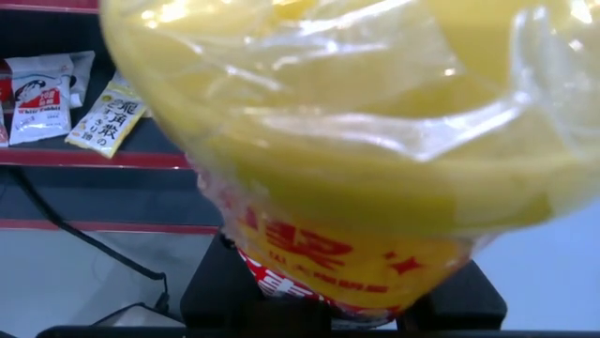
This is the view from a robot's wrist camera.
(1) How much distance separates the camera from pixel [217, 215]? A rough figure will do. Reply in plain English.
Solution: Around 1062 millimetres.
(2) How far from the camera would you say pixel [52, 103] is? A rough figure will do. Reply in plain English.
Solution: Depth: 728 millimetres.
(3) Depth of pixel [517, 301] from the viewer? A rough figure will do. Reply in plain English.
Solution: It's roughly 1098 millimetres from the lens.
